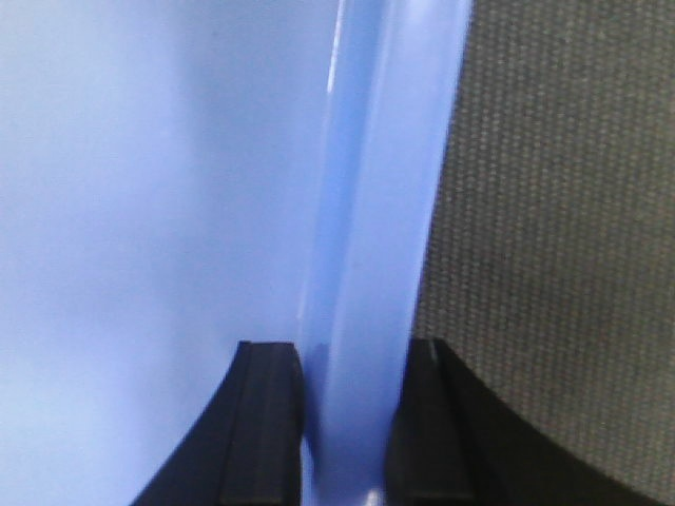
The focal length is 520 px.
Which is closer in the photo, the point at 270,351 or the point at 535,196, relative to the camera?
the point at 270,351

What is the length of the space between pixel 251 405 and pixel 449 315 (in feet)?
0.20

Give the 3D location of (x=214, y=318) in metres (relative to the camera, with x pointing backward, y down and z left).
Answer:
(-0.124, 0.020, 0.029)

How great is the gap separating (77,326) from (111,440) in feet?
0.10

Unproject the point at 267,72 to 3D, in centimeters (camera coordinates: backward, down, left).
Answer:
(-11.2, -3.5, 1.5)

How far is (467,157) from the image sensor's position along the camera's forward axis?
121 millimetres

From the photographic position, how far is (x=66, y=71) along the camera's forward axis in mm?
108

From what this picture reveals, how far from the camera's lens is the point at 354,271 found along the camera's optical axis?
93 mm

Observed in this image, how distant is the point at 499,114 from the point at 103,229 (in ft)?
0.31

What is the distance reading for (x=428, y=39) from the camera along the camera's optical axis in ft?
0.27

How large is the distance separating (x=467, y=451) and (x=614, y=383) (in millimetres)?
76

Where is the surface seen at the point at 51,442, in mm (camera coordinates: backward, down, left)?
(-130, 51, 71)

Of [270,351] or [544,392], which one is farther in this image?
[544,392]

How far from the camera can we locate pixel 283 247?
0.12 m

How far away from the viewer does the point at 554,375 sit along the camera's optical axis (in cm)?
13.1

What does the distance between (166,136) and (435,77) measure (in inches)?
2.37

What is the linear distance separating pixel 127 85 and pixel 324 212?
4.9 centimetres

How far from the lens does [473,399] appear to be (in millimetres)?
84

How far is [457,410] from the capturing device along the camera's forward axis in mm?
82

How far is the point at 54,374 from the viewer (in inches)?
5.00
